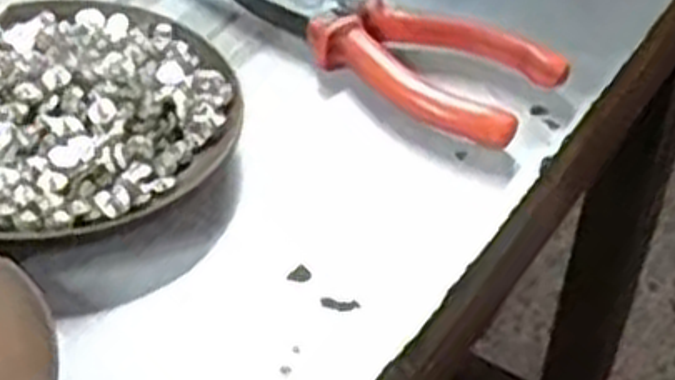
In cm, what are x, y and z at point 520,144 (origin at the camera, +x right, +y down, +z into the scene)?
(6.2, -1.5, 39.4)

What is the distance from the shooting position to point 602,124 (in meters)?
0.417

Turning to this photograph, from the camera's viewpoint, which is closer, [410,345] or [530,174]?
[410,345]

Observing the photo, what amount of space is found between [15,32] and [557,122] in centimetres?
18.4

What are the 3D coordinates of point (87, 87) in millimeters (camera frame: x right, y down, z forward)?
(-76, -31, 365)

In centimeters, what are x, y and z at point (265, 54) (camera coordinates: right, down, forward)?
(-2.6, -5.0, 43.2)

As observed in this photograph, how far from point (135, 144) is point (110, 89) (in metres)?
0.021

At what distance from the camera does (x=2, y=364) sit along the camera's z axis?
0.976ft

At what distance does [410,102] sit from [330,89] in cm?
3.8

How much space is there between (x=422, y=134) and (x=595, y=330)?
0.399 meters

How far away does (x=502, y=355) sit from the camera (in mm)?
1263

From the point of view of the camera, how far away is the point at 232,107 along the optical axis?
0.374 m

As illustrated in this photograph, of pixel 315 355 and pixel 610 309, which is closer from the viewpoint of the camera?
pixel 315 355

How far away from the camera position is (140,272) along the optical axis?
0.341m

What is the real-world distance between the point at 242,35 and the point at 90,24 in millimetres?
59

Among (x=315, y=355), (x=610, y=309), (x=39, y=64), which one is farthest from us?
(x=610, y=309)

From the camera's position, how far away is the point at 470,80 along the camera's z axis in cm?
42.0

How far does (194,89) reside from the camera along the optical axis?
0.380 meters

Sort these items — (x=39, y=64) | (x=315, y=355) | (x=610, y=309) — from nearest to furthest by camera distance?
(x=315, y=355) → (x=39, y=64) → (x=610, y=309)

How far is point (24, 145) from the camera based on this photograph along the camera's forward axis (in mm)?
350

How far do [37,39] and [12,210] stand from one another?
75mm

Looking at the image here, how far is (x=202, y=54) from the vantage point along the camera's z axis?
39.7 cm
